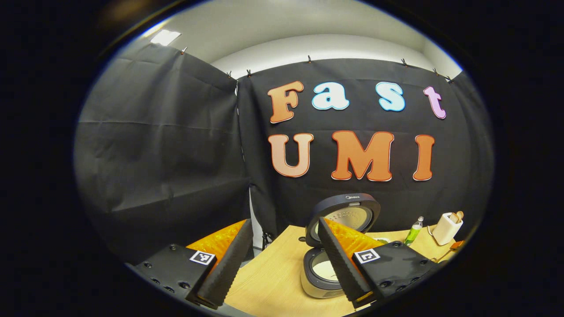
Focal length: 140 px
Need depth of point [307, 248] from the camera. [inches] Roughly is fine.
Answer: approximately 24 inches
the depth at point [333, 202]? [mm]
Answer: approximately 327 millimetres
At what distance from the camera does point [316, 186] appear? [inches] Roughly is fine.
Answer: approximately 35 inches
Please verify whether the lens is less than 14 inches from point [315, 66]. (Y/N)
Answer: N
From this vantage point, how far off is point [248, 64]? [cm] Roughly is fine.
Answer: approximately 103 centimetres
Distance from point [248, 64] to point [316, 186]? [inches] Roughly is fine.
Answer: approximately 54 inches
